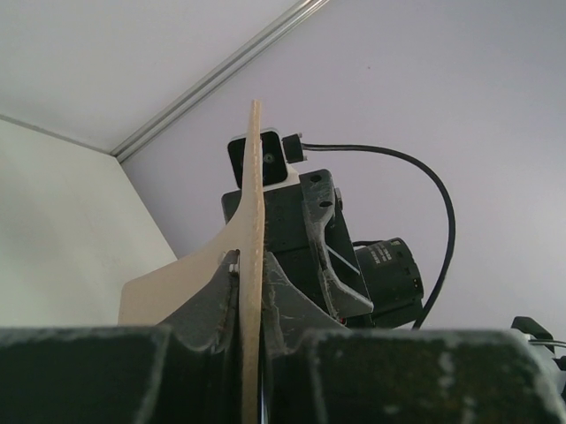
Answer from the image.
Prompt: Looking at this photo, what's the depth of the surface at x=31, y=52? Use cm. Answer in JSON.
Response: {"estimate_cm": 50.3}

Prompt: What's the depth to the surface at x=211, y=318? Use cm. Answer in JSON.
Response: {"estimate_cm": 8.2}

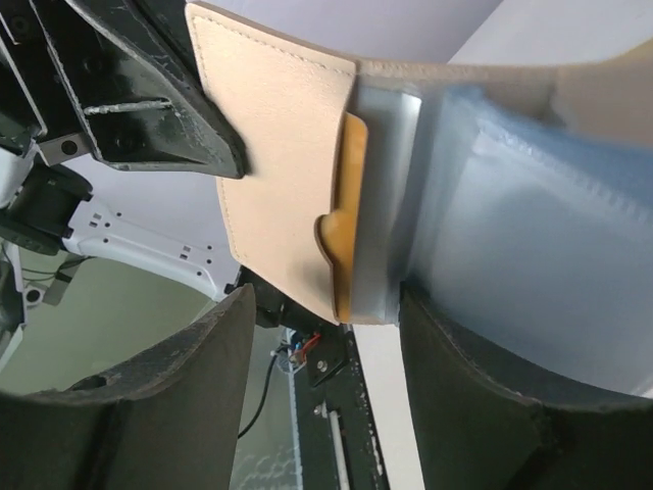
Prompt: Looking at this photo, what's the depth of the surface at x=180, y=183? Use cm. Answer in JSON.
Response: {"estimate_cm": 81.9}

Prompt: What's the depth to the surface at x=342, y=95? Use cm. Answer in JSON.
Response: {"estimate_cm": 9.8}

